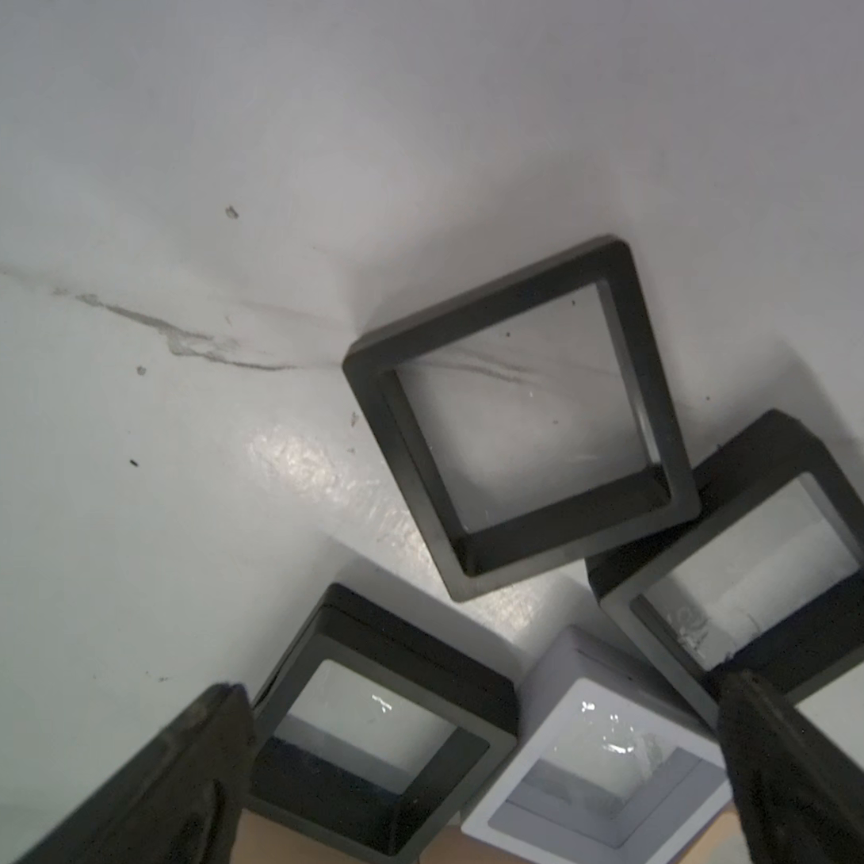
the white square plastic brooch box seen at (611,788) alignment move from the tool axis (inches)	2.0 to the right, then 4.7 down
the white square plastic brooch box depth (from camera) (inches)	7.7
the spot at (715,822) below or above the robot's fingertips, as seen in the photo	below
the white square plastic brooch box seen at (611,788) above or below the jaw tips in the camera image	below
